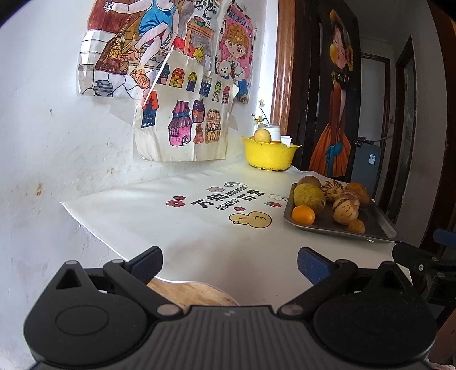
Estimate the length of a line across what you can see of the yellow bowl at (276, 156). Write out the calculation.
True size ≈ 16.6 cm
Edges: (245, 151), (292, 159)
Apparent size = sqrt((292 - 245)^2 + (159 - 151)^2) = 48 px
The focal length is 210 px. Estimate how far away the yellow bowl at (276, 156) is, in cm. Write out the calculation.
Distance = focal length * true size / apparent size = 210 * 16.6 / 48 = 72.6 cm
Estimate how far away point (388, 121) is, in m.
1.882
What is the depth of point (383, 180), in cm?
205.1
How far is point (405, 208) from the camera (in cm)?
127.0
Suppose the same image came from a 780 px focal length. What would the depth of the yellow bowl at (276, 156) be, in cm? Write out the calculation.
Distance = focal length * true size / apparent size = 780 * 16.6 / 48 = 269.8 cm
